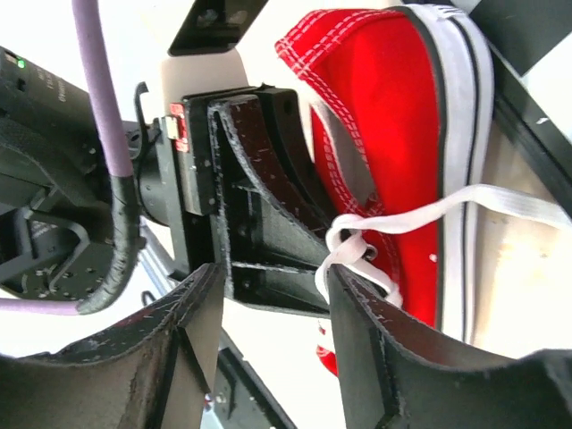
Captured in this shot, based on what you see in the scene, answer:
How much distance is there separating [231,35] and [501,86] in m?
0.11

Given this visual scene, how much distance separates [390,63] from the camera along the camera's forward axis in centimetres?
14.3

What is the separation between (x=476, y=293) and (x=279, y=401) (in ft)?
0.90

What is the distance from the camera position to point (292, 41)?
0.471 feet

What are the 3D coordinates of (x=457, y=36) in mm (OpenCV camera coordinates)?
(63, -66, 142)

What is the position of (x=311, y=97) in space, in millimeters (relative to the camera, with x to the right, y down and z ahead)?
(10, -47, 156)

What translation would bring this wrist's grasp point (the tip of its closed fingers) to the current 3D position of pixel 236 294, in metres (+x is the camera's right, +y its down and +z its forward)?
(-0.020, 0.018, 0.043)

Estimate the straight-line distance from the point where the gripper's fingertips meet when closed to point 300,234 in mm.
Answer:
28

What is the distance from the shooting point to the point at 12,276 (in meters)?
0.21

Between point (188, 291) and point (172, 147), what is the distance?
8.0cm

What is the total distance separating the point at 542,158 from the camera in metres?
0.14

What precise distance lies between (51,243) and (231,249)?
0.10 m

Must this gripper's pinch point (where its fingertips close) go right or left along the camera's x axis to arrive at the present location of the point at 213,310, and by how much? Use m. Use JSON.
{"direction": "left", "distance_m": 0.020}

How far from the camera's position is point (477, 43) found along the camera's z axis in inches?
5.73

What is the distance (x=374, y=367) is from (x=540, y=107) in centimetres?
12.3

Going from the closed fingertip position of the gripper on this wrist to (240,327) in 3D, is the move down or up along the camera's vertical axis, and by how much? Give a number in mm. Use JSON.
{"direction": "down", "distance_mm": 109}

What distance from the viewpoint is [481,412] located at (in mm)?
44

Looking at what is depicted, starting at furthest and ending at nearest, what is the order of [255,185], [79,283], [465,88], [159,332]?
[79,283]
[255,185]
[465,88]
[159,332]

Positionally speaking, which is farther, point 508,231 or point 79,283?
point 79,283

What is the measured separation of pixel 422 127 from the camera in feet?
0.48

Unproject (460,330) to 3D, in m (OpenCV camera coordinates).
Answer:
(0.085, 0.056, 0.186)

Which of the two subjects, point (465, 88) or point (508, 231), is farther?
point (508, 231)

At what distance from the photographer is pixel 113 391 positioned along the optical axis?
0.05 meters

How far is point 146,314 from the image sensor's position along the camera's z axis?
9.2 centimetres

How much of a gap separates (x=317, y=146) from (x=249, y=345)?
31.7cm

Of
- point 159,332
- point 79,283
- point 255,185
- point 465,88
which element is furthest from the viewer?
point 79,283

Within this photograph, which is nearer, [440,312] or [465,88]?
[465,88]
